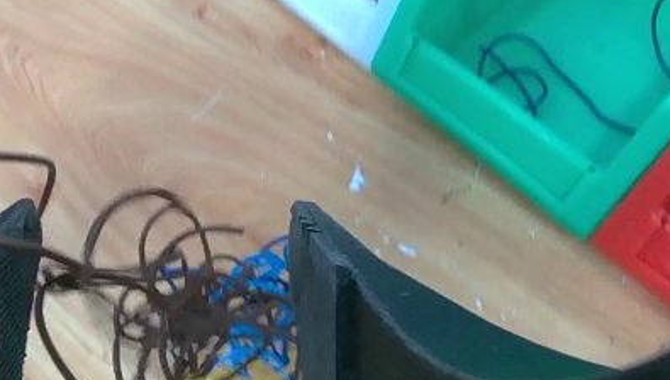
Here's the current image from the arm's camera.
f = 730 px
Distance of the green bin at (433, 46) from the lens?
[a] 1.094 metres [b] 0.361 metres [c] 0.629 metres
b
How far is pixel (284, 67) from where the picture was taken?
[a] 0.702 metres [b] 0.399 metres
b
Give the depth of pixel (55, 336) relative to the camera.
[a] 0.698 metres [b] 0.354 metres [c] 1.376 metres
b
Compute the depth of pixel (421, 316) in camera coordinates.
[a] 0.052 metres [b] 0.167 metres [c] 0.093 metres
c
At what distance from the camera does pixel (100, 117) appear?
[a] 0.402 metres [b] 0.249 metres
a
